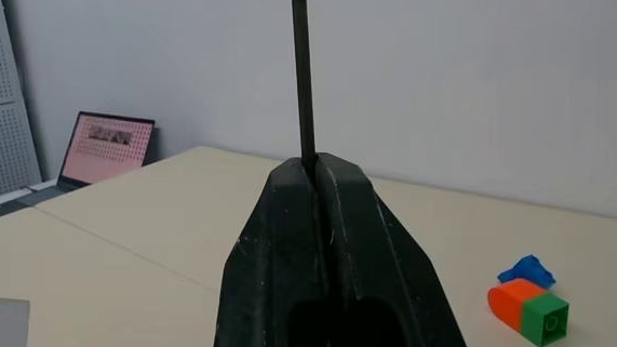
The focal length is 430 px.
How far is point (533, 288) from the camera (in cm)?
35.7
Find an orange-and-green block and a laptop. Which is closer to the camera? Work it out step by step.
Orange-and-green block: at (522, 304), depth ≈ 34.1 cm
Laptop: at (109, 145), depth ≈ 103.4 cm
Comparison: 34.1 < 103.4
Answer: orange-and-green block
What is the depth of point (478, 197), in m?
0.60
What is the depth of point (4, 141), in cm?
127.1
